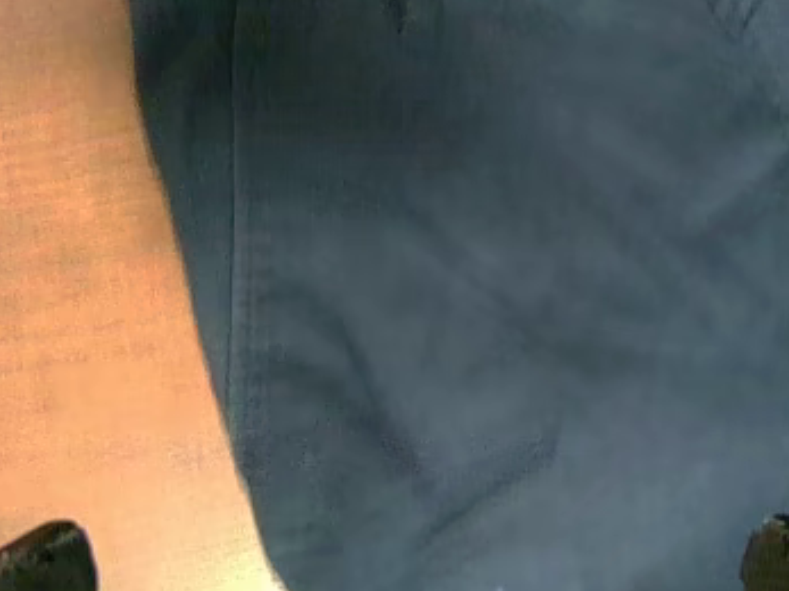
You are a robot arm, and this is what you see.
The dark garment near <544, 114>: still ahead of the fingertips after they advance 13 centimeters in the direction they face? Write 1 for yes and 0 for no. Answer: 1
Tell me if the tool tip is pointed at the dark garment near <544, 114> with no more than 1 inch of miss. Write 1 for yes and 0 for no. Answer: 0
